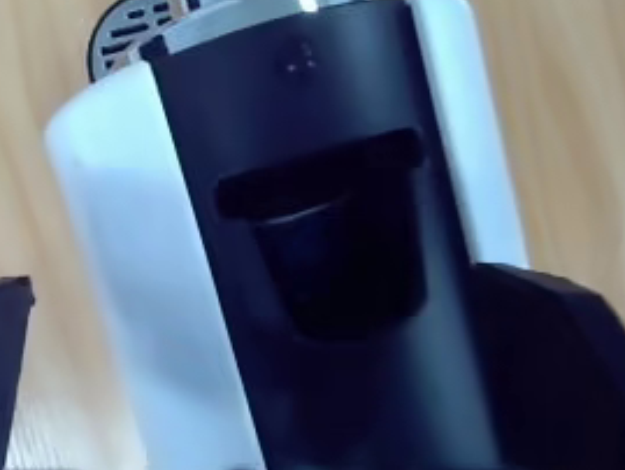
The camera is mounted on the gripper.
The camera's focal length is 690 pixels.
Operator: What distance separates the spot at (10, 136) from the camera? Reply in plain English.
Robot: In camera coordinates, the spot at (10, 136) has a depth of 31.8 cm.
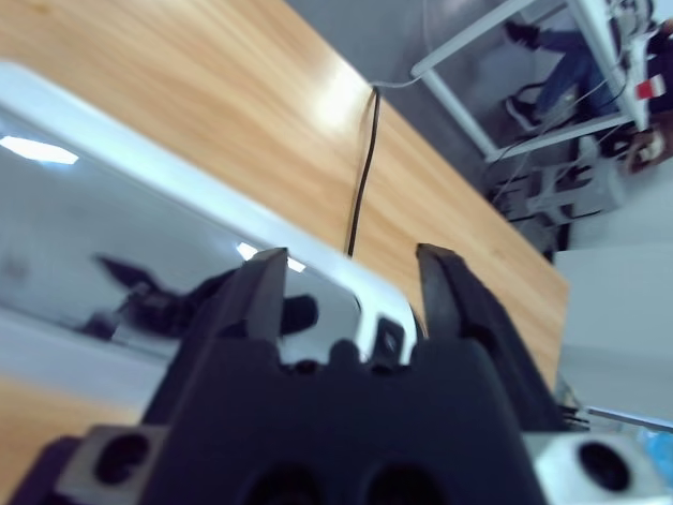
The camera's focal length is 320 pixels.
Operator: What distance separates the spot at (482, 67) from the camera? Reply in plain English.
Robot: In camera coordinates, the spot at (482, 67) has a depth of 202.9 cm.
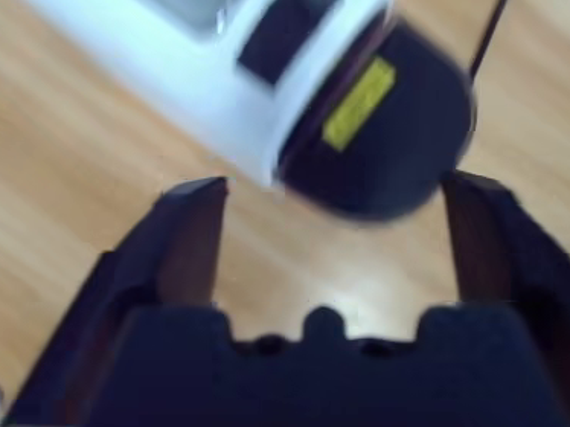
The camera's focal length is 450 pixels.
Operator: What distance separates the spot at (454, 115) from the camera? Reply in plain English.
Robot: In camera coordinates, the spot at (454, 115) has a depth of 21.4 cm.
